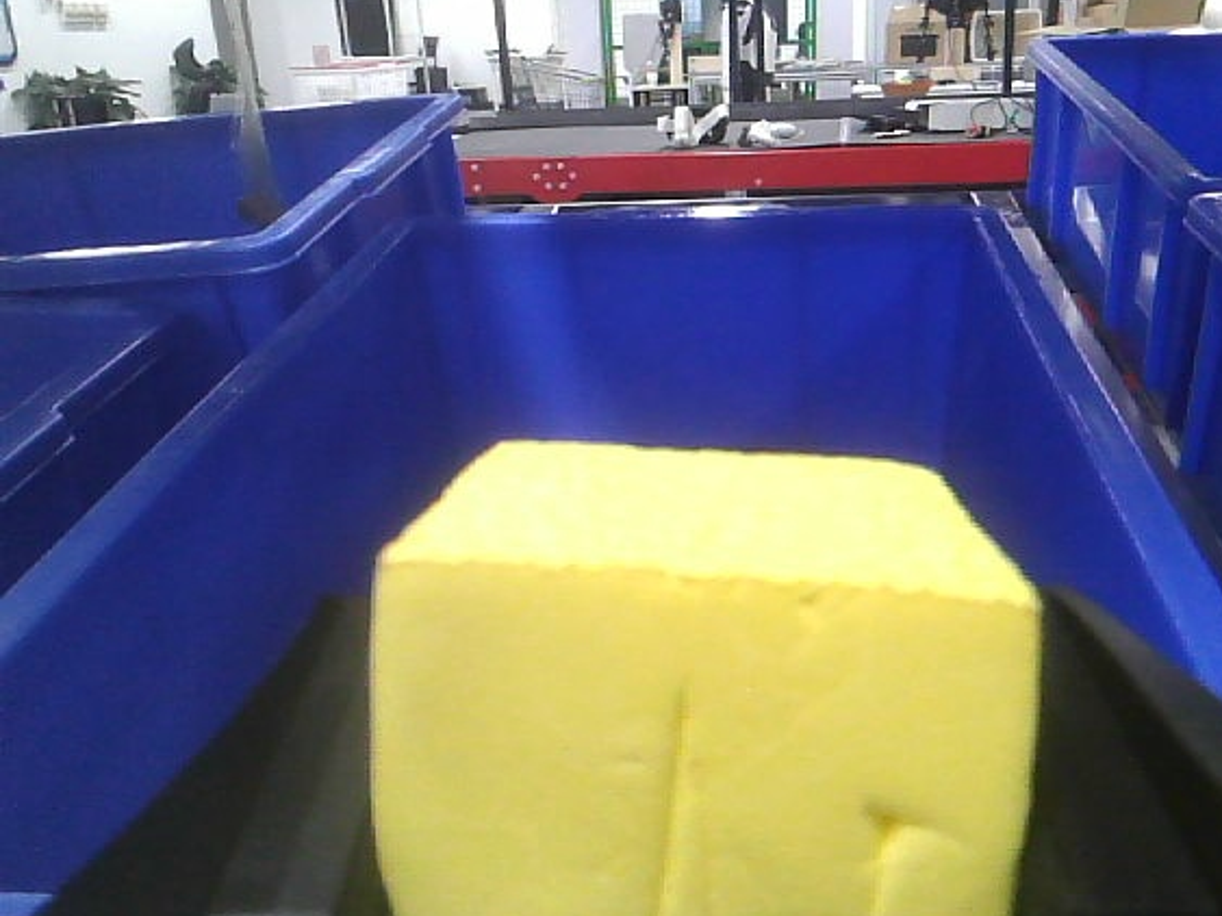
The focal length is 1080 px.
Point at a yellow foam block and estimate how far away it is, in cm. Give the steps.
Pixel: (691, 689)
Endpoints: (374, 685), (1036, 685)
Apparent size = 1036 - 374 = 662 px
True size ≈ 5.0 cm
Depth = focal length * true size / apparent size = 1080 * 5.0 / 662 = 8.2 cm
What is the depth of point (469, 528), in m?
0.083
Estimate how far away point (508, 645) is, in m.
0.080
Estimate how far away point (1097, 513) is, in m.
0.341
